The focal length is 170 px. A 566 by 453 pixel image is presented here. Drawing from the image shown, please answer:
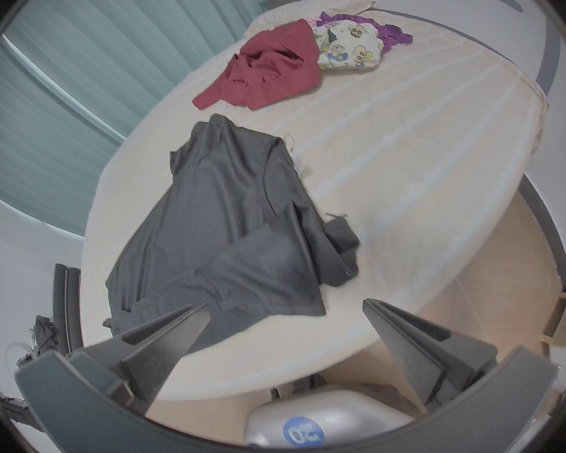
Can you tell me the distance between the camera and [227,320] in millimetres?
192

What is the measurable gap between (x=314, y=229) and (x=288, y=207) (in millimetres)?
40

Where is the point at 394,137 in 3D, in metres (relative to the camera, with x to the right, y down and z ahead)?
(0.156, -0.123, 0.192)

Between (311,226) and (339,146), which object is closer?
(311,226)

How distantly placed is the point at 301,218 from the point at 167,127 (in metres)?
0.668

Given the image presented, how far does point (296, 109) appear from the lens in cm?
27.1

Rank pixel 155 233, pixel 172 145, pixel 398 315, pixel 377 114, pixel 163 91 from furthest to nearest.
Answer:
pixel 163 91 → pixel 172 145 → pixel 155 233 → pixel 377 114 → pixel 398 315

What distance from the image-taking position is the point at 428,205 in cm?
15.6

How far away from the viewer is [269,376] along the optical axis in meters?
0.162

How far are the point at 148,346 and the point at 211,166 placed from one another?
0.992ft

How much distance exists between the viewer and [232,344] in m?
0.185

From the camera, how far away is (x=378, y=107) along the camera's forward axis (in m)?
0.214

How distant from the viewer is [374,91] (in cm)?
22.6

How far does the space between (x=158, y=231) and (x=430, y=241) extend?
443 mm

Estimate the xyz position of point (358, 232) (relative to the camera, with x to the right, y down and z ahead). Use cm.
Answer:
(8.3, 0.7, 17.8)

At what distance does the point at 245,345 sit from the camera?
180 mm

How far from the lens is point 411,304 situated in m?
0.140

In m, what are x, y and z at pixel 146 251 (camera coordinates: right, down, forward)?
(-0.288, 0.056, 0.297)

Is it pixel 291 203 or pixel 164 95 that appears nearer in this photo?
pixel 291 203

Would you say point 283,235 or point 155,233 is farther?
point 155,233

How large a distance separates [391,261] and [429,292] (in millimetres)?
55

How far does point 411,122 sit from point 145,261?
54.4cm

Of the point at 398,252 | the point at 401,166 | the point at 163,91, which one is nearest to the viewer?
the point at 398,252
